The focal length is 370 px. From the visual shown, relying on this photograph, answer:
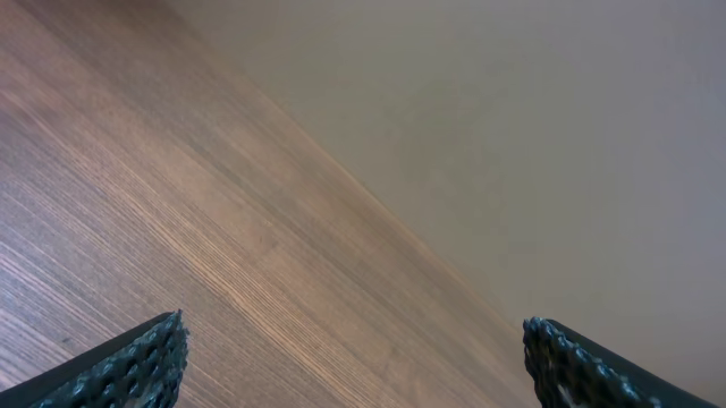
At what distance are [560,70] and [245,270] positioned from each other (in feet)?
1.61

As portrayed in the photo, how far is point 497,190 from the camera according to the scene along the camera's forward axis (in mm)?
591

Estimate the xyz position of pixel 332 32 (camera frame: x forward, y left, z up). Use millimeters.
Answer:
(559, 47, 264)

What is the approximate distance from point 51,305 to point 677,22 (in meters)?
0.70

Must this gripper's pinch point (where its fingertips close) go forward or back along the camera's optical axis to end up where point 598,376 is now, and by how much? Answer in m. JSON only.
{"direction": "back", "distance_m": 0.024}

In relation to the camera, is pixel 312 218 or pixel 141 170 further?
pixel 312 218

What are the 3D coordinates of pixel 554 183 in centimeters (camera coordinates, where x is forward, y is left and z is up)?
(56.8, -29.5, 3.5)

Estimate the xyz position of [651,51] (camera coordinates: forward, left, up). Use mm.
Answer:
(483, -382, 204)

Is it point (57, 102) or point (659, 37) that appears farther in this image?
point (659, 37)

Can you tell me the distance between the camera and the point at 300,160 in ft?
1.78

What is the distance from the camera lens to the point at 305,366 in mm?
297

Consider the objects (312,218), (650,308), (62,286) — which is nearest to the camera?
(62,286)

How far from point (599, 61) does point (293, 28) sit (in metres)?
0.45

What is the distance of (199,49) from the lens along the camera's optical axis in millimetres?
560

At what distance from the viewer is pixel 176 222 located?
0.31 m

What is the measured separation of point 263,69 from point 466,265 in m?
0.48

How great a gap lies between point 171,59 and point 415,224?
0.44 metres

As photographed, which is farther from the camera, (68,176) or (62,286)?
(68,176)

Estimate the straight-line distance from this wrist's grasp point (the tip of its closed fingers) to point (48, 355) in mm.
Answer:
194

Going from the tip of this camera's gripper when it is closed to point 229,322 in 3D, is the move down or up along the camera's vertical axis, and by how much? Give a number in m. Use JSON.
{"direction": "down", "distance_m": 0.055}

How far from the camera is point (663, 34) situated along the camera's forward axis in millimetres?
474

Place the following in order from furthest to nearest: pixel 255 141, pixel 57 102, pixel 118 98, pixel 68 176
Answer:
pixel 255 141
pixel 118 98
pixel 57 102
pixel 68 176

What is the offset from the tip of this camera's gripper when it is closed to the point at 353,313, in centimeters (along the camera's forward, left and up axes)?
(28.9, 1.0, -7.9)

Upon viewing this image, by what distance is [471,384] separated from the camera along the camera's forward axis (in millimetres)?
446

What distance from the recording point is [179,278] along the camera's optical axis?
273mm

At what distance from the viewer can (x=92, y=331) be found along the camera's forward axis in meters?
0.21

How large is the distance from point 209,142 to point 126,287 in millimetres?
217
